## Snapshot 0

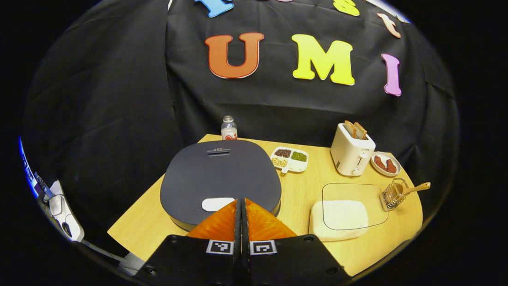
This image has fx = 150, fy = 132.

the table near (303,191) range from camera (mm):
447
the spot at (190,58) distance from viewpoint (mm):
633
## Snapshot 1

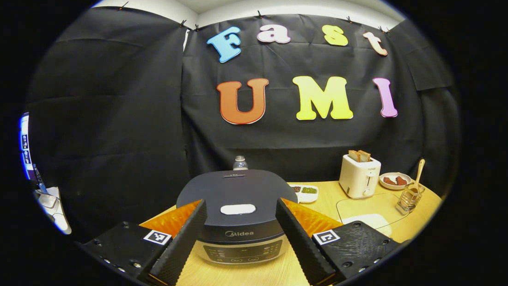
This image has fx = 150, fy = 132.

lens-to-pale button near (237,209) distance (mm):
191
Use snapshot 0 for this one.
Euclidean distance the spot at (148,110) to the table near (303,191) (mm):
860
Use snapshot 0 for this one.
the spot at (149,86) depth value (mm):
600
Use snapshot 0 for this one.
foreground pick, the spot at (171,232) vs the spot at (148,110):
spot at (171,232)
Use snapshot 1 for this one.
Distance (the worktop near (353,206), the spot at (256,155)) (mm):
594
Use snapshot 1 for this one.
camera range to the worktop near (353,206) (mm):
407
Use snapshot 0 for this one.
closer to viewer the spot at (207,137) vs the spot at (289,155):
spot at (289,155)
